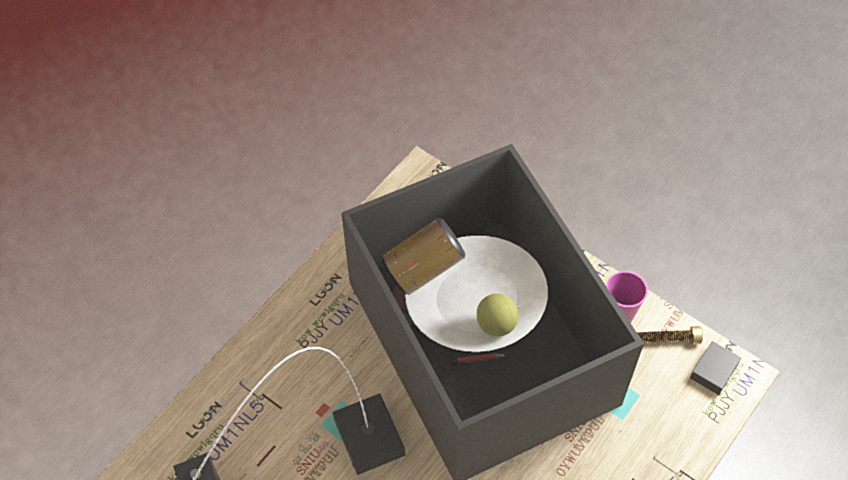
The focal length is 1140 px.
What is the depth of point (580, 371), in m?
1.615
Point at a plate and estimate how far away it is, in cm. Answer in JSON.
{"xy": [471, 284], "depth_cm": 179.1}
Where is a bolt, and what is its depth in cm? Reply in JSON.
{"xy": [674, 335], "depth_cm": 186.4}
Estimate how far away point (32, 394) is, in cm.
250.8
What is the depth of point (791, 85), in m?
2.966
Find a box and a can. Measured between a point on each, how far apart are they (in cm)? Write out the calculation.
Box: pixel (715, 367), depth ~ 183.2 cm
Can: pixel (423, 256), depth ~ 170.5 cm
Offset across the image ~ 50.4 cm
Depth offset = 183.2 - 170.5 = 12.7 cm
Distance = sqrt(offset across the image**2 + depth offset**2) = sqrt(50.4**2 + 12.7**2) = 52.0 cm
